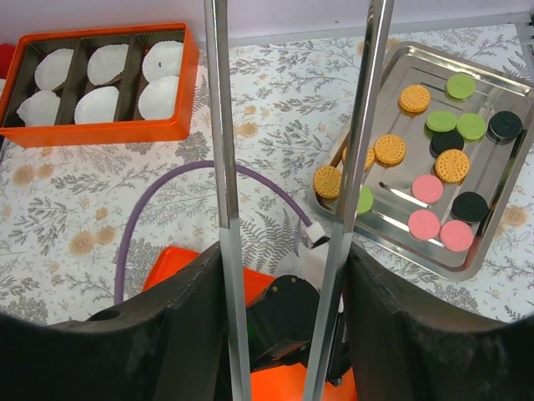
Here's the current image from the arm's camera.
The orange cookie at (451,166) width?
About 4.8 centimeters
How wide should I open the fingers to get around the pink cookie at (425,225)?
About 4.3 centimeters
Estimate the distance between the camera and the pink cookie at (425,225).
About 51.2 centimeters
